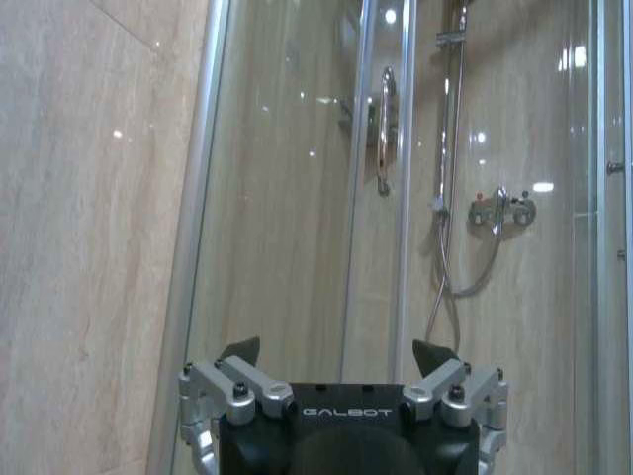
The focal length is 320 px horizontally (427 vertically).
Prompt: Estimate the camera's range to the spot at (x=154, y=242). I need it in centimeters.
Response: Roughly 63.4 cm from the viewpoint.

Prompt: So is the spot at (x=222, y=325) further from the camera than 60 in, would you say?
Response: No.

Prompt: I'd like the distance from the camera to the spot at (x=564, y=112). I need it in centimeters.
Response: It's roughly 104.9 cm from the lens.

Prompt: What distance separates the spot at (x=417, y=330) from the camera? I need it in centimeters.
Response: The spot at (x=417, y=330) sits about 116.4 cm away.

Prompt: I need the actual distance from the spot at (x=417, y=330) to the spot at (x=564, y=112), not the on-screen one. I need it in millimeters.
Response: About 714 mm apart.

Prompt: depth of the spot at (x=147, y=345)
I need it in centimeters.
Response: I'd say 62.2 cm.

